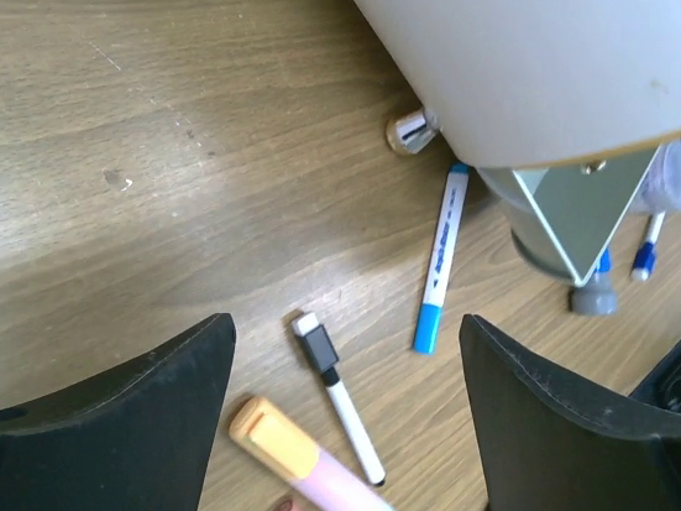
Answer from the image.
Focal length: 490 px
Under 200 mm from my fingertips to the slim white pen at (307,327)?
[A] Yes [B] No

[A] Yes

